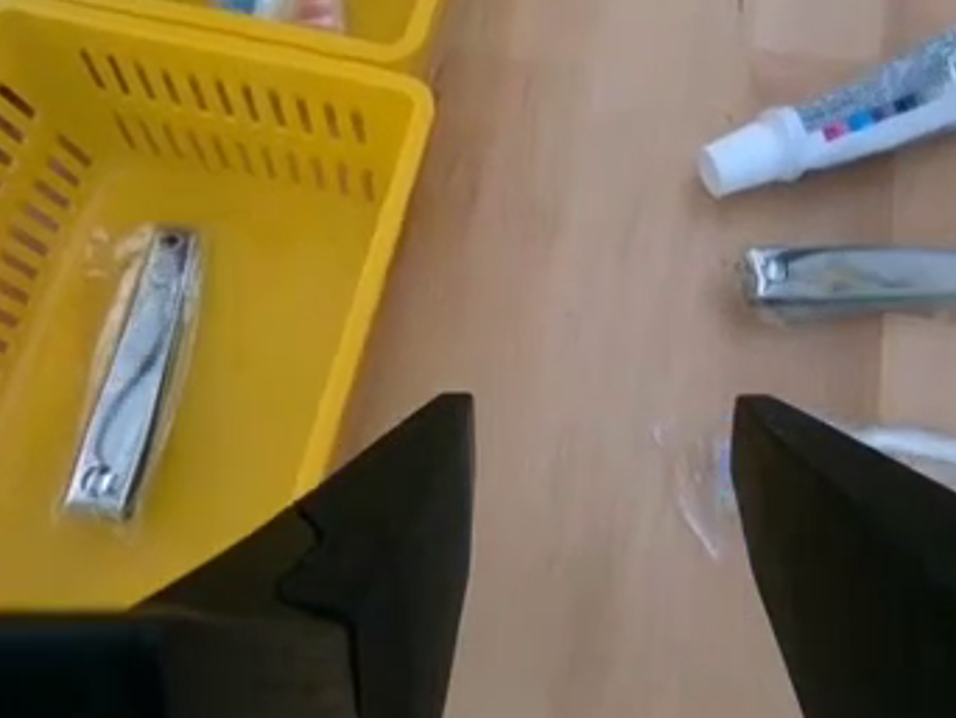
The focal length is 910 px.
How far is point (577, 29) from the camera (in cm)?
28.3
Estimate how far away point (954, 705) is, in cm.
6.1
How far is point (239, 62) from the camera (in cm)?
21.4
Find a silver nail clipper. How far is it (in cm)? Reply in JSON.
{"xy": [132, 414], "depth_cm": 22.6}
